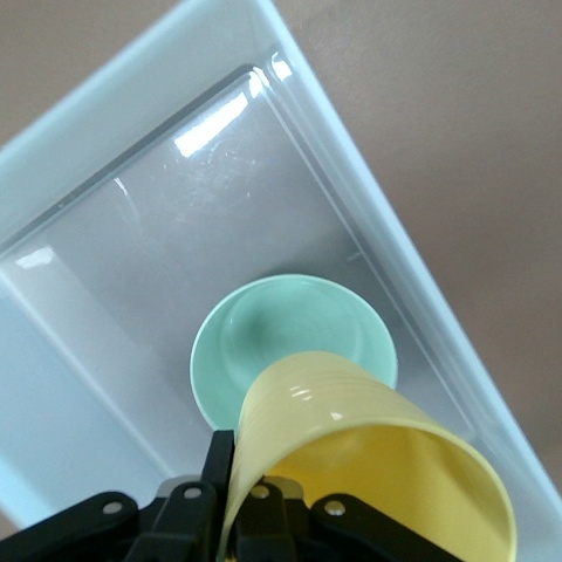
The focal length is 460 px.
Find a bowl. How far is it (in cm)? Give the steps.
Location: (279, 340)
Opposite edges: (190, 367), (382, 320)
Size in the image = √((382 - 190)² + (367 - 320)²) = 198 px
Physical size ≈ 12.0 cm
Depth = focal length × physical size / size in the image = 460 × 12.0 / 198 = 27.9 cm
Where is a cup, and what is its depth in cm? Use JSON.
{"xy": [368, 457], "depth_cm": 20.6}
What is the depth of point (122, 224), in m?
0.290
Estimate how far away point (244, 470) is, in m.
0.131
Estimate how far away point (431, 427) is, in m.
0.133
